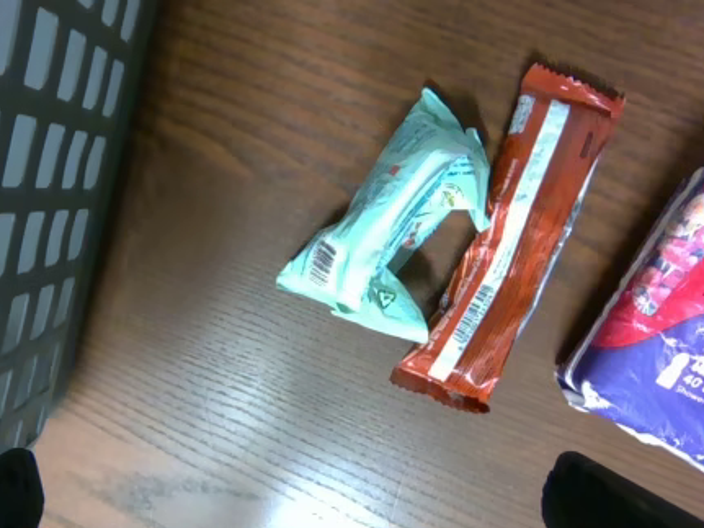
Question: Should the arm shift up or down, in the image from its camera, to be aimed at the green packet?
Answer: Up

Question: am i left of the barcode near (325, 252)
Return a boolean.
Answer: True

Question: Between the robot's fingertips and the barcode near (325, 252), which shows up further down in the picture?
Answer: The robot's fingertips

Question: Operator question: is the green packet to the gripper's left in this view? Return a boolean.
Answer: False

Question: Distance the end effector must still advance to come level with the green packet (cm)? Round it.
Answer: About 17 cm

